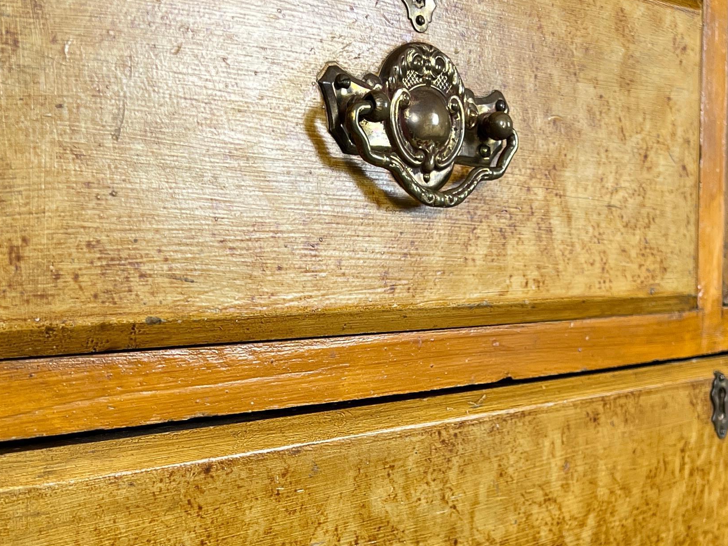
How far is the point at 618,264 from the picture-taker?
74 cm

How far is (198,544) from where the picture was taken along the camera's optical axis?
520mm

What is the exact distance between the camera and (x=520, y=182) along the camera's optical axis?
67 centimetres

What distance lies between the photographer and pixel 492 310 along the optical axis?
2.17ft

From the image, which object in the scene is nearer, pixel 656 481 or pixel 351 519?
pixel 351 519

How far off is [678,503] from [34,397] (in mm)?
446

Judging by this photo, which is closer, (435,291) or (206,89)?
(206,89)

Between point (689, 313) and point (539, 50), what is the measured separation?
0.71 feet

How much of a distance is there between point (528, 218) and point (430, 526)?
18cm

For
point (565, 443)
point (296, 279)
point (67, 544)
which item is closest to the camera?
point (67, 544)

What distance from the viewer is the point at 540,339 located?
695 millimetres

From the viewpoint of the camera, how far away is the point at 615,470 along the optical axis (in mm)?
727

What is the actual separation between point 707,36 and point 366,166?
12.2 inches

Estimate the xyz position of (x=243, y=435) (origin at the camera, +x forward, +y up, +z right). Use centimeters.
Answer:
(55, -7, -5)

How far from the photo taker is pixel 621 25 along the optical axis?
734 millimetres

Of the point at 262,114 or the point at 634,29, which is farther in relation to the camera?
the point at 634,29

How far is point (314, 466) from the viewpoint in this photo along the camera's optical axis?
0.57 metres

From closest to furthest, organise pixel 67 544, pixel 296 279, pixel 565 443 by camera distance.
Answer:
pixel 67 544 → pixel 296 279 → pixel 565 443

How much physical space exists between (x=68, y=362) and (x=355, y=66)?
7.7 inches

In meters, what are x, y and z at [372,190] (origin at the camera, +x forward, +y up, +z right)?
(0.60, 0.04, 0.00)

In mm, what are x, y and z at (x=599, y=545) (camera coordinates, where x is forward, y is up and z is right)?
(717, -160, 139)

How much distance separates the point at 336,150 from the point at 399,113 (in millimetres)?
35

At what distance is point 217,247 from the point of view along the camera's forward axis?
1.76 ft
